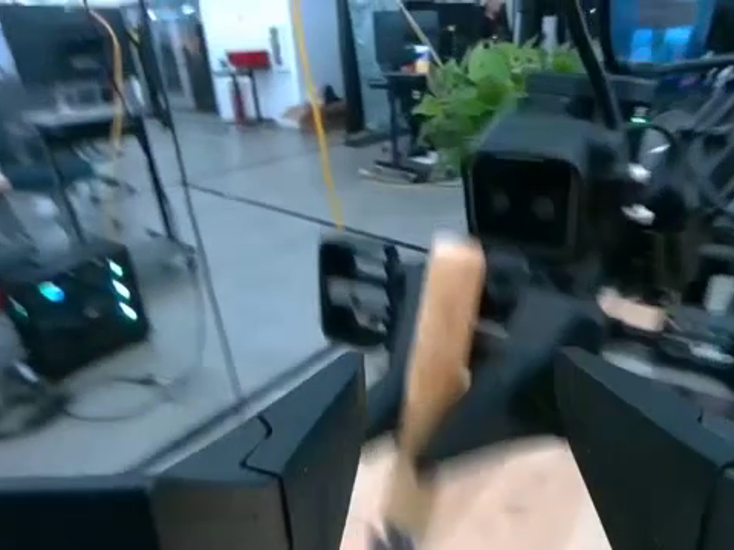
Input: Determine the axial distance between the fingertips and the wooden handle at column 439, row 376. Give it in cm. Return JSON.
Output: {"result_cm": 3.5}
